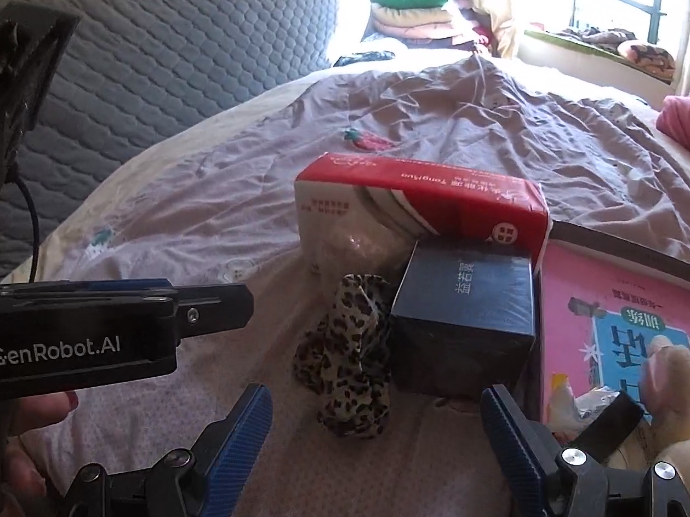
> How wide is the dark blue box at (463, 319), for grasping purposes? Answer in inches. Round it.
3 inches
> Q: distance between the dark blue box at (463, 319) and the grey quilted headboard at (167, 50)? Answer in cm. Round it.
77 centimetres
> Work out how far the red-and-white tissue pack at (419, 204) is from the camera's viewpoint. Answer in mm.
208 millimetres
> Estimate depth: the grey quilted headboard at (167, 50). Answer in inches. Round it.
18 inches
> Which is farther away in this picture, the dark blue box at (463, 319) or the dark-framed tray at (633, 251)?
the dark-framed tray
